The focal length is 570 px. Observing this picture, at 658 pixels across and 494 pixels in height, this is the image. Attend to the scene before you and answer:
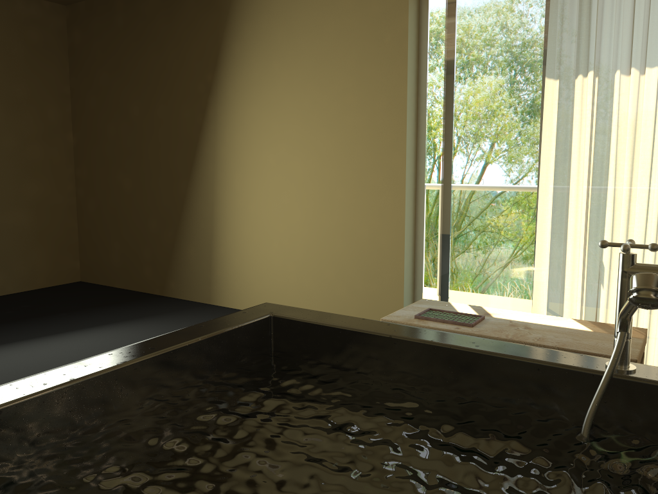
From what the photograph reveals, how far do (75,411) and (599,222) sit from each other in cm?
281

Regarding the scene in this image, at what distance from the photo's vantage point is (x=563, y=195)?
314cm

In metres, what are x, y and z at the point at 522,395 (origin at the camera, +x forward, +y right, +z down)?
(1.17, 0.40, 0.32)

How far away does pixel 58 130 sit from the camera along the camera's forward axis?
17.8 feet

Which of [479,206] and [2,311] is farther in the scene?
[2,311]

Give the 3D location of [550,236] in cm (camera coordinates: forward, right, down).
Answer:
(320, 124, -1)

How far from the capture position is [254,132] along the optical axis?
14.2 feet

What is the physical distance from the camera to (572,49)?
3040 mm

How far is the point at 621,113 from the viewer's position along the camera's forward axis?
294 centimetres

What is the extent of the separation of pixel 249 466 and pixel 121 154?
15.5ft

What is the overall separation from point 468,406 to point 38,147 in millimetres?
5197

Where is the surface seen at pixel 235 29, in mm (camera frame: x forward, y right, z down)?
(4321, -709, -1584)

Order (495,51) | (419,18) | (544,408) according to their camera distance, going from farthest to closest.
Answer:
(419,18) > (495,51) > (544,408)

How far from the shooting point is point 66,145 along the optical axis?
217 inches

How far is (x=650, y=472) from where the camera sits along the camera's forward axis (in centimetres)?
94

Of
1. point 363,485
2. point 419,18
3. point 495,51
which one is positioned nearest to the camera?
point 363,485

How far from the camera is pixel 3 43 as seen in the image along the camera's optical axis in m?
4.96

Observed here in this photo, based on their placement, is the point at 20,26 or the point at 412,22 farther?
the point at 20,26

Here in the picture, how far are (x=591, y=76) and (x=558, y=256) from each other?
3.21 ft

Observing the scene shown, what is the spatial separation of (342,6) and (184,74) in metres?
1.55

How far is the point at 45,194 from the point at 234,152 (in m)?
2.16

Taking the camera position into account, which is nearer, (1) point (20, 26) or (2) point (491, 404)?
(2) point (491, 404)

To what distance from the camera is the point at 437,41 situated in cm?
365
